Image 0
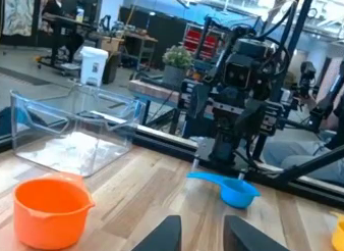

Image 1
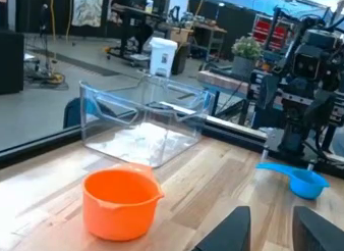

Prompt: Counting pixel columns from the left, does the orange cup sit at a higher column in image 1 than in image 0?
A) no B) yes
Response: B

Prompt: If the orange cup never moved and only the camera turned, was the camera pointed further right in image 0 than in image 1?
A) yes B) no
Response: A

